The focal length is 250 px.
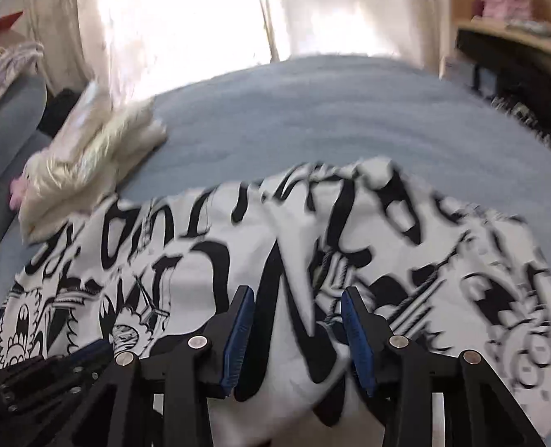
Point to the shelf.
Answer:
[534, 40]

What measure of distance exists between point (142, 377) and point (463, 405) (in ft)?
0.317

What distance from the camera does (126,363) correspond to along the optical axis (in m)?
0.062

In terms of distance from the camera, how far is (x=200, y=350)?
73mm

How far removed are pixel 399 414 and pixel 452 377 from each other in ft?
0.086

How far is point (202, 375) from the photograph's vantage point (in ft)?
0.215

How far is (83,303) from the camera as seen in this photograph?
0.218 metres

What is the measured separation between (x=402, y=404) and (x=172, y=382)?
0.062 m

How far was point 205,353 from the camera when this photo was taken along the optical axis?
73 mm

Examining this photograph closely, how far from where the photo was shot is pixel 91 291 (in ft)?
0.751

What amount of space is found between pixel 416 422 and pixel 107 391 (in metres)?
0.085

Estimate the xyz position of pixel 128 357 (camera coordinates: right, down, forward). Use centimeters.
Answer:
(-4.9, 4.4, 6.6)

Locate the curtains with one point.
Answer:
[187, 19]

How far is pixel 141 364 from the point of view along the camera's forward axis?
68mm

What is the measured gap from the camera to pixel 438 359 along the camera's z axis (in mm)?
62

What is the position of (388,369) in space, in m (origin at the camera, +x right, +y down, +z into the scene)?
(0.034, 0.045, 0.064)
